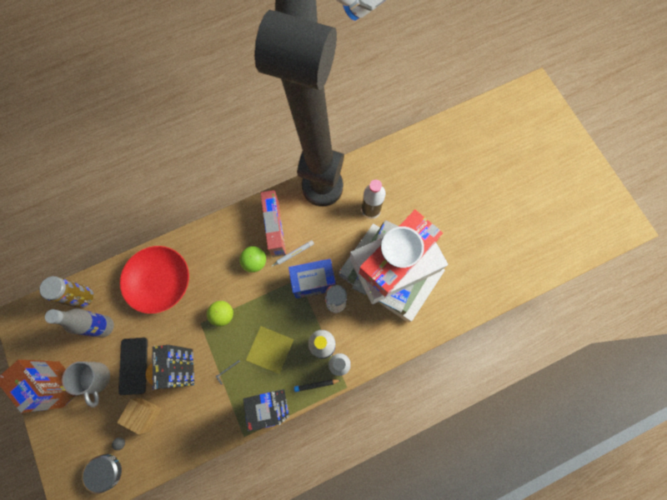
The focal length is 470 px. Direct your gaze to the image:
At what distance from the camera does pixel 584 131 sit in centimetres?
139.5

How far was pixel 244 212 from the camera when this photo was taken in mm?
1339

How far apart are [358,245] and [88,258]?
1.359 meters

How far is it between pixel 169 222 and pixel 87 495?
1166mm

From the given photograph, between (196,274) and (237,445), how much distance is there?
0.462 meters

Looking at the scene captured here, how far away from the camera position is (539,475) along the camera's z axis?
89.1cm

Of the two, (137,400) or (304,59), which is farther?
(137,400)

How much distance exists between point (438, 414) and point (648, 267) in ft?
3.600

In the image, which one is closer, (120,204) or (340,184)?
(340,184)

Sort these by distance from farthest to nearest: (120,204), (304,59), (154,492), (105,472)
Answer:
(120,204), (154,492), (105,472), (304,59)

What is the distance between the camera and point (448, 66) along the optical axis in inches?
88.53

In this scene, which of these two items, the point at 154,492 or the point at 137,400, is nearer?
the point at 137,400

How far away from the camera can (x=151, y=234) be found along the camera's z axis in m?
2.044

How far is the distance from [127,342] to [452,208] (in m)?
0.964

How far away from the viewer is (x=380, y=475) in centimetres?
146.6

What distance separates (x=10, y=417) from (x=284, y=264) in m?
1.420

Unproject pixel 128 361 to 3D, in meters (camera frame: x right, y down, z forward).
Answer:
(-0.538, 0.293, 1.227)

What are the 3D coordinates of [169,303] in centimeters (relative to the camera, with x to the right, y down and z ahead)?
(-44.0, 14.4, 125.4)

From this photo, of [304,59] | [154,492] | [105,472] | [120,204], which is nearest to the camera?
[304,59]

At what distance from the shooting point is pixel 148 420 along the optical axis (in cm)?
115.3

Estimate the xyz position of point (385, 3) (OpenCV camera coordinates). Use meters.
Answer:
(0.262, -1.239, 2.346)

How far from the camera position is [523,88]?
4.705 feet

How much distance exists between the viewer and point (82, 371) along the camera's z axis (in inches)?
48.25
